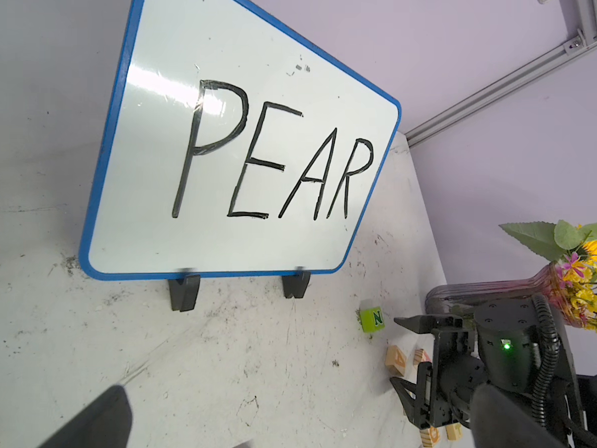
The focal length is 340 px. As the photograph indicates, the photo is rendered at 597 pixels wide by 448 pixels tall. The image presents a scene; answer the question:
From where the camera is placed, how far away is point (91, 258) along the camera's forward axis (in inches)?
9.58

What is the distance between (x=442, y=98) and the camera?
0.764 meters

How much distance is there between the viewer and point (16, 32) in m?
0.282

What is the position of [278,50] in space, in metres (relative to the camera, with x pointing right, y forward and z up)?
(-0.016, 0.268, 0.130)

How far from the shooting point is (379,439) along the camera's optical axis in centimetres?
44.0

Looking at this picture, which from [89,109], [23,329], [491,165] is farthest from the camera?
[491,165]

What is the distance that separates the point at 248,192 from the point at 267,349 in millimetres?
161

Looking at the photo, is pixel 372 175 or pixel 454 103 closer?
pixel 372 175

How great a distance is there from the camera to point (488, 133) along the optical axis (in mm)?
762

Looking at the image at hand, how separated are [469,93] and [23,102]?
809mm

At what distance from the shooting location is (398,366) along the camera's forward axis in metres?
0.496

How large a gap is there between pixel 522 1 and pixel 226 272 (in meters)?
0.628

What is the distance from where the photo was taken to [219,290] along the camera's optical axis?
344 millimetres

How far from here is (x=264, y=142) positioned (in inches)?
11.65

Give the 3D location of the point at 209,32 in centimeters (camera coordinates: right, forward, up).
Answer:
(-6.1, 23.1, 12.3)

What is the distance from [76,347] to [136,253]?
73 millimetres

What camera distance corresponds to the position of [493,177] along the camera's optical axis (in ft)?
2.471

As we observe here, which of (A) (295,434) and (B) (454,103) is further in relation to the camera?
(B) (454,103)

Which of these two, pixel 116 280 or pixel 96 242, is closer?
pixel 96 242

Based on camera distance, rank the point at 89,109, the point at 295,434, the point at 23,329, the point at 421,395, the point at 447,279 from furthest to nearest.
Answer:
the point at 447,279 → the point at 421,395 → the point at 295,434 → the point at 89,109 → the point at 23,329

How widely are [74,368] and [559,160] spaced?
0.838 meters

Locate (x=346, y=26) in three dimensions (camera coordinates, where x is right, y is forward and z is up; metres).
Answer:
(0.076, 0.528, 0.294)

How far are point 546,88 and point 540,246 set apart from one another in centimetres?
32.8
